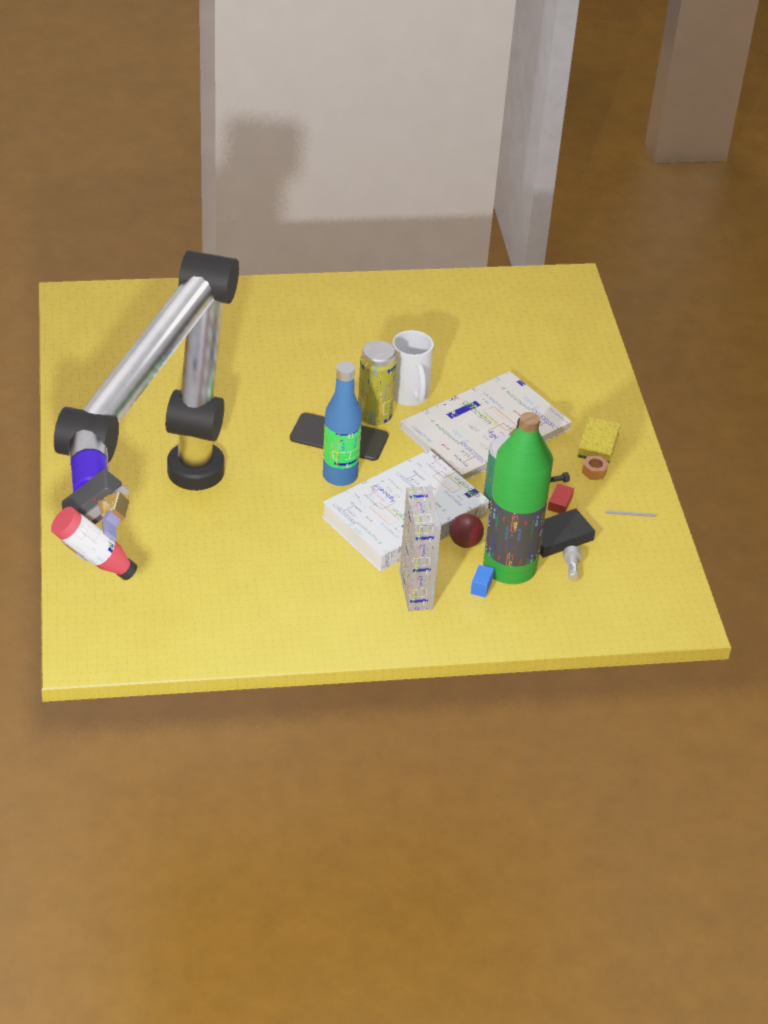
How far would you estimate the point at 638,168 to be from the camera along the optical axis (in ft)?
18.441

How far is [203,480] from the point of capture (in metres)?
3.252

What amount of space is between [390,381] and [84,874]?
1.140 m

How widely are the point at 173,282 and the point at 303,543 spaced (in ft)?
2.429

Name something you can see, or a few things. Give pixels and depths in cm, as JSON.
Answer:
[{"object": "book", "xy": [383, 506], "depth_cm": 321.4}, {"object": "bottle", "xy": [518, 503], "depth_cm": 302.8}]

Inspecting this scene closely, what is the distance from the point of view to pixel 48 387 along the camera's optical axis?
344.4cm

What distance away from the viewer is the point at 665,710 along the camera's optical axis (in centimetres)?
410.9

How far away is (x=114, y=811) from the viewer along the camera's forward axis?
3839 mm

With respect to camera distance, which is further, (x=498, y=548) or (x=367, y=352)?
(x=367, y=352)

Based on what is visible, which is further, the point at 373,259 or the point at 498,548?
the point at 373,259

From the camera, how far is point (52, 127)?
5.615m

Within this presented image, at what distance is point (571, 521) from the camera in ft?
10.593

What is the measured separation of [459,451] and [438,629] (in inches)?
15.99

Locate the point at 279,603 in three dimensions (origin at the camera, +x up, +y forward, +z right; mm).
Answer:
(-144, 3089, -164)

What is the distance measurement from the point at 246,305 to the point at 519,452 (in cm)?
86.1

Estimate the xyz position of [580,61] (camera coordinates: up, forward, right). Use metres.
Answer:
(1.384, 6.044, 0.604)

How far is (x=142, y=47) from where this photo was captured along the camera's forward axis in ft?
19.573

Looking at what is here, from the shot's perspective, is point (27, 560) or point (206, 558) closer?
point (206, 558)
